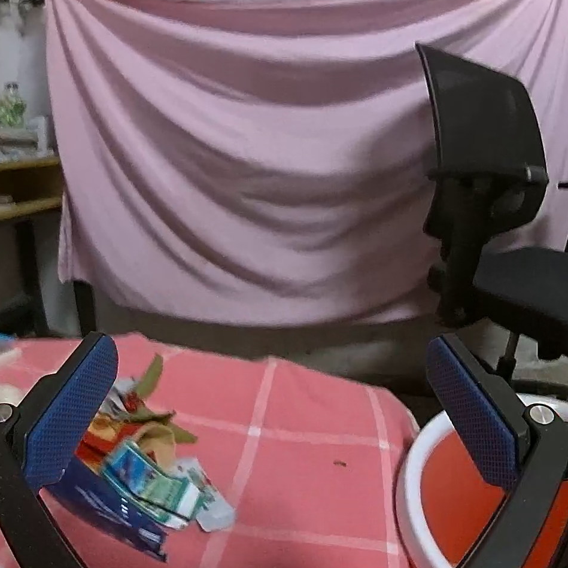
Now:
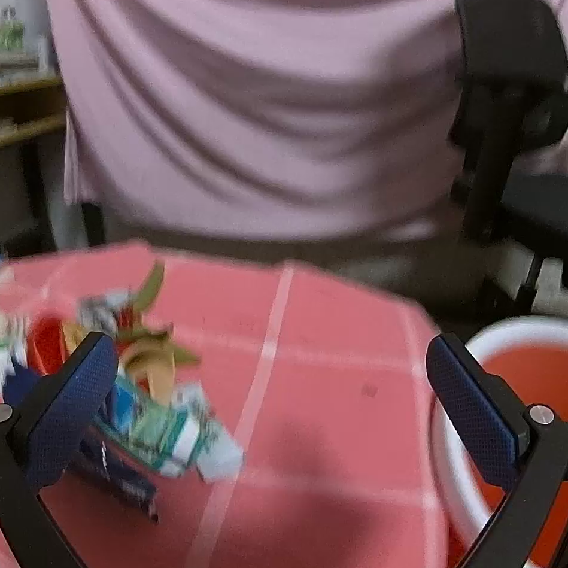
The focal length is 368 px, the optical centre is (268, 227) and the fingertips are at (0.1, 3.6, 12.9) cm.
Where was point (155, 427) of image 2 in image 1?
[162, 489]
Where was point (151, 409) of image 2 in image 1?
[159, 475]
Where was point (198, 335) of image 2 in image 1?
[194, 418]
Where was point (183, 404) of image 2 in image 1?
[184, 473]
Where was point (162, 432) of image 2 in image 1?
[168, 494]
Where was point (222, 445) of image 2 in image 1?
[217, 504]
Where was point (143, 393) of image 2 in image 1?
[152, 462]
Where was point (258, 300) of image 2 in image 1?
[245, 390]
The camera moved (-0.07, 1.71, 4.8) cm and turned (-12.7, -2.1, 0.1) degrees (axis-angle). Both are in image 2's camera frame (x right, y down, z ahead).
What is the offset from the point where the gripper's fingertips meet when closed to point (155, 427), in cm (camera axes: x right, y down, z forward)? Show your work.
Same point in image 1: (162, 489)
Lens distortion: too large to triangulate
Estimated depth: about 14.8 cm
Right of the camera: about -5.3 cm
Down from the camera: about 9.3 cm
From the fingertips = (right, down, depth) - fingertips = (-5.3, 9.3, 14.8) - (0.1, 3.6, 12.9) = (-5.4, 5.7, 1.9) cm
Would closing now pinch that exact spot? no
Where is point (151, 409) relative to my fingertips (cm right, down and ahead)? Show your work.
Same point in image 1: (159, 475)
Lens distortion: too large to triangulate
Estimated depth: about 15.5 cm
Right of the camera: about -5.6 cm
Down from the camera: about 8.8 cm
From the fingertips = (right, down, depth) - fingertips = (-5.6, 8.8, 15.5) - (0.1, 3.6, 12.9) = (-5.7, 5.2, 2.6) cm
Would closing now pinch that exact spot? no
